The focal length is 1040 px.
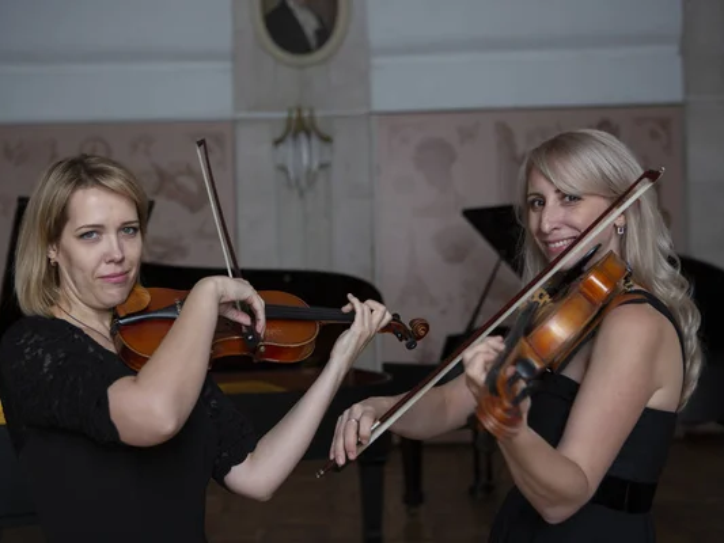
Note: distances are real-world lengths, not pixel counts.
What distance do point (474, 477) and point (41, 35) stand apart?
4703 millimetres

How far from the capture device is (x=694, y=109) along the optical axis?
8131 mm

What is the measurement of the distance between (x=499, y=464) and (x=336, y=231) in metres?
2.18

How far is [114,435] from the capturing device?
178 centimetres

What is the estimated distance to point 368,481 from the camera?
434 centimetres

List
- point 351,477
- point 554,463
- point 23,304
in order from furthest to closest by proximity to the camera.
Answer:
point 351,477 > point 23,304 > point 554,463

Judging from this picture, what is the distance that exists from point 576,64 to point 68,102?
3942 millimetres

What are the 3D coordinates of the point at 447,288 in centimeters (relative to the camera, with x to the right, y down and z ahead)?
(67, 13, 815)

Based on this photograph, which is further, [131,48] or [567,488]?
[131,48]

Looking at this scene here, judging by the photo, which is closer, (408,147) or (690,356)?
(690,356)

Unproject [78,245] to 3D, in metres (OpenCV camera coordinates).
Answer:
(-0.55, -0.05, 2.01)

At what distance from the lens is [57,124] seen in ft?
26.4

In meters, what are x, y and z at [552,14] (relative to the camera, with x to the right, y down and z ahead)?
(1.47, -1.99, 8.11)

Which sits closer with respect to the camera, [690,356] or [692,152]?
[690,356]

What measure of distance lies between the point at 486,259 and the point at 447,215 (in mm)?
466

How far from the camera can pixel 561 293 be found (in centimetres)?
208

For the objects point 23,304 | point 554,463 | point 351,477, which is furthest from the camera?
point 351,477

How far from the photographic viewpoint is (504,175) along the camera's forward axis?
26.7ft

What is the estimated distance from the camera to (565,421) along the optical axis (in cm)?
205

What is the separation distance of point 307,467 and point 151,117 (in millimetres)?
2939

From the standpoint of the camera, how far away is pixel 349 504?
608 cm

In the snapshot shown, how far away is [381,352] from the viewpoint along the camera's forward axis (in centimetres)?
819

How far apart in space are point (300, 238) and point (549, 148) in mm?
6041
